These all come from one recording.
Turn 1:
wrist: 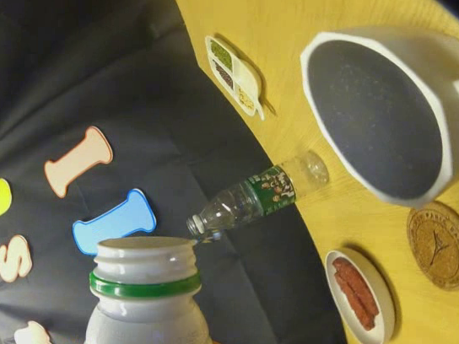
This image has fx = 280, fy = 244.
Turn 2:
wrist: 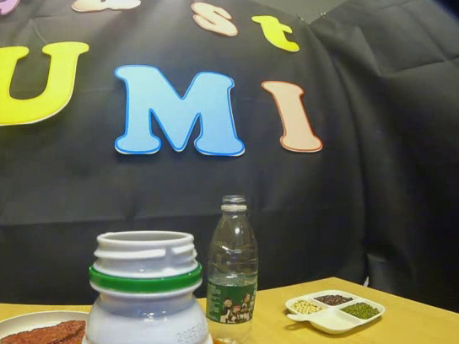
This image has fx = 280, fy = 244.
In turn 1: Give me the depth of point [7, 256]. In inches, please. It's about 30.3 inches away.
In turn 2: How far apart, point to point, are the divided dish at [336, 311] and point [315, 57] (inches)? 43.2 inches
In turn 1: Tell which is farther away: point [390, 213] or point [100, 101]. Probably point [100, 101].
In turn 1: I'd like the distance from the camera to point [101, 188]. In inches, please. Close to 31.2 inches.
